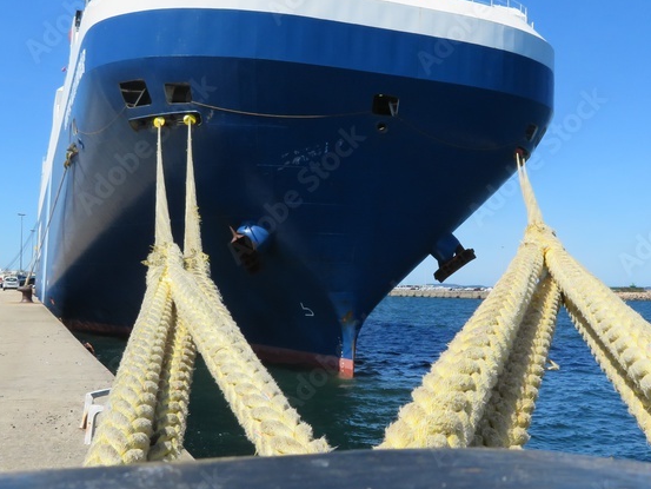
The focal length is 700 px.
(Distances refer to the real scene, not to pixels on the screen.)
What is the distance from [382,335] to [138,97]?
55.3ft

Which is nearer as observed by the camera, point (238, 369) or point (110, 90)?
point (238, 369)

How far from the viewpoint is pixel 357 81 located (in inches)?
356

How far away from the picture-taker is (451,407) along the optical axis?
2.55m

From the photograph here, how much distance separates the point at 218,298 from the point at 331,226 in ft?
13.6

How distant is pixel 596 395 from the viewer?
473 inches

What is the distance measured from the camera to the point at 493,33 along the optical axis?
9.33 m

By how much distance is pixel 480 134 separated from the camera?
9.82m

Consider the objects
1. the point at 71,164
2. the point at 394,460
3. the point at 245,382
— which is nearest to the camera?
the point at 394,460

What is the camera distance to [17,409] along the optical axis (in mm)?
5656

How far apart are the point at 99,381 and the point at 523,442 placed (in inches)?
195

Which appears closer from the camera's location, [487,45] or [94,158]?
[487,45]

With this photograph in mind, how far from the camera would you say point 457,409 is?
256 centimetres

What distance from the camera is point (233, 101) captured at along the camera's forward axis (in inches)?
365

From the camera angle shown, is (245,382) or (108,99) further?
(108,99)

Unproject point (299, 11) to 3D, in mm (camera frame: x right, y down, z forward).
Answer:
(-307, -2945, 8886)

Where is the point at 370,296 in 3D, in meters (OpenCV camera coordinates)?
(0.74, 0.83, 11.21)

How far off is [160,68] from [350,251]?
3.65m

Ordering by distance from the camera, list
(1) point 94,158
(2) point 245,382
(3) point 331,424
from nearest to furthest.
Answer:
(2) point 245,382, (3) point 331,424, (1) point 94,158

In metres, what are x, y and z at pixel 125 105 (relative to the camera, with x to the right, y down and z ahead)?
(-2.79, -1.96, 10.22)

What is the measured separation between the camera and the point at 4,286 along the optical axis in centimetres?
4680

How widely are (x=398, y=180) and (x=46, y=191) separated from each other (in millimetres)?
18997

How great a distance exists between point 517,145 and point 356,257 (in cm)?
297
